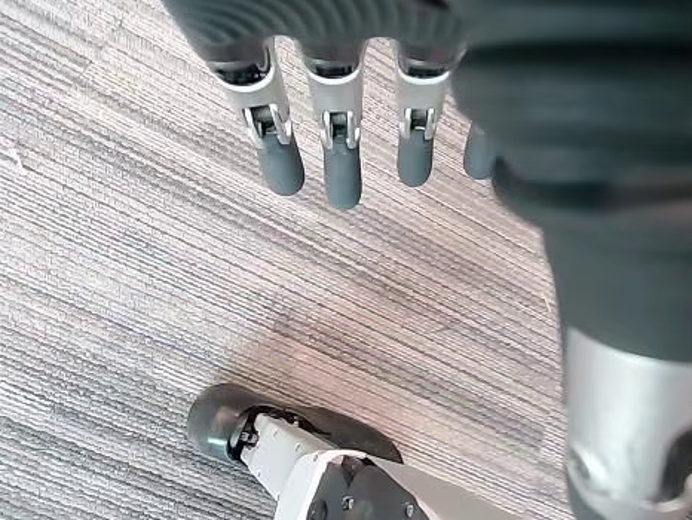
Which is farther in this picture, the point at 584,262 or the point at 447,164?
the point at 447,164

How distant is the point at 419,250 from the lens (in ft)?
1.493

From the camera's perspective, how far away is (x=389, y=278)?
44.1cm

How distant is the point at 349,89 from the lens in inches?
5.60

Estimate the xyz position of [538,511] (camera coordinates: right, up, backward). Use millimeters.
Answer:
(187, -245, -424)

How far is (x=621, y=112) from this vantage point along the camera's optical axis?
0.045 m

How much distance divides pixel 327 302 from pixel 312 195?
0.107 metres

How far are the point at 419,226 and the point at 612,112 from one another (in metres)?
0.419

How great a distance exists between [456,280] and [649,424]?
0.405 m

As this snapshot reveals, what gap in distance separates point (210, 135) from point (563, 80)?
1.387 ft

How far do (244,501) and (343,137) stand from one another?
33.8 centimetres

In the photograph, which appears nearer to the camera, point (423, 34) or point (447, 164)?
point (423, 34)

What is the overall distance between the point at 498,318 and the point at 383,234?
0.149m

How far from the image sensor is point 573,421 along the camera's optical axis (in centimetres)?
6.9

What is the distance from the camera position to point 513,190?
0.200 ft

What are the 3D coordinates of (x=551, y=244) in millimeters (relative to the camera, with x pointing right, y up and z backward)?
(28, 2, -60)

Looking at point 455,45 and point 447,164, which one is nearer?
point 455,45

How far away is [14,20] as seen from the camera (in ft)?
1.325

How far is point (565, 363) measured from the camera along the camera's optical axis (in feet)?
0.223

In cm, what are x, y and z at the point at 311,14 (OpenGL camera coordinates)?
(-0.6, 4.0, -7.4)

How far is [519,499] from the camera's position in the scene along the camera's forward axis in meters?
0.423
